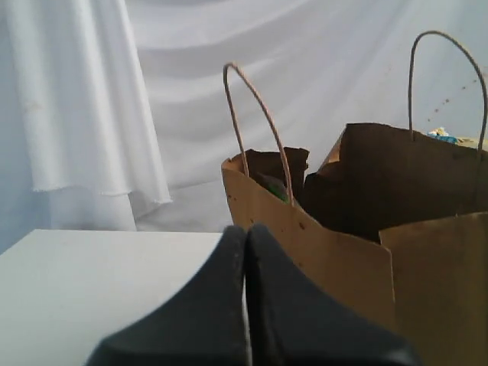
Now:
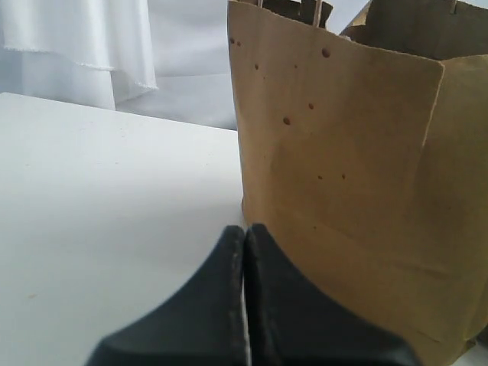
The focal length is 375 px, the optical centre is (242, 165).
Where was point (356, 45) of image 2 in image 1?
[323, 229]
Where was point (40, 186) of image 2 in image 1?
[73, 329]
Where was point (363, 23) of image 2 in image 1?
[338, 159]
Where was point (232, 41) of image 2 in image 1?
[229, 197]
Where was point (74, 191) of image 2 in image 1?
[104, 329]
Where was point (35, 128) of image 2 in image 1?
[64, 263]
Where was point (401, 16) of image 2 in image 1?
[370, 148]
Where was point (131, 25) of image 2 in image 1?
[143, 154]
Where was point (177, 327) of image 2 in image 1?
on the gripper
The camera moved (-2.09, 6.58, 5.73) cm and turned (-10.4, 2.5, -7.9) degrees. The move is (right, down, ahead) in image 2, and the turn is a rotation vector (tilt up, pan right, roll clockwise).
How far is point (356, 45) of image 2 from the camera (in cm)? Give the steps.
In image 1: (323, 229)
Lens distortion: small
With the camera's turn undone = (323, 229) rotated by (10.4, -2.5, 7.9) degrees = (300, 169)
Parallax in y = 169 − 45 = 124 px
Pixels from centre = 169 − 165 = 4 px
Depth = (focal length × move down − pixels from centre × move ahead) ÷ parallax = (375 × 6.58 − 4 × 5.73) ÷ 124 = (2467.5 − 22.92) ÷ 124 = 2444.58 ÷ 124 = 19.7 cm
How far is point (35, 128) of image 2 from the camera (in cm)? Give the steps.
In image 1: (64, 263)
Lens distortion: small
With the camera's turn undone = (64, 263) rotated by (10.4, -2.5, 7.9) degrees = (41, 168)
Parallax in y = 168 − 128 = 40 px
Pixels from centre = 168 − 165 = 3 px
Depth = (focal length × move down − pixels from centre × move ahead) ÷ parallax = (375 × 6.58 − 3 × 5.73) ÷ 40 = (2467.5 − 17.19) ÷ 40 = 2450.31 ÷ 40 = 61.3 cm
